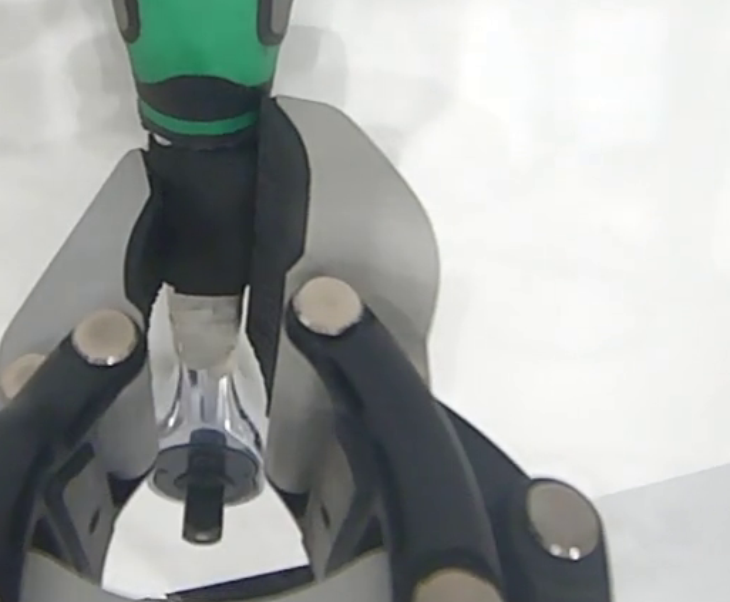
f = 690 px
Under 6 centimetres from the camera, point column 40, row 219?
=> no
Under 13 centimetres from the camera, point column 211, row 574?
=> no
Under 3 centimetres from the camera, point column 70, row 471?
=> no
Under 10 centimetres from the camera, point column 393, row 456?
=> yes
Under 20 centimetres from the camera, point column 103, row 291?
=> yes
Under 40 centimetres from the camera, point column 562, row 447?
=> yes
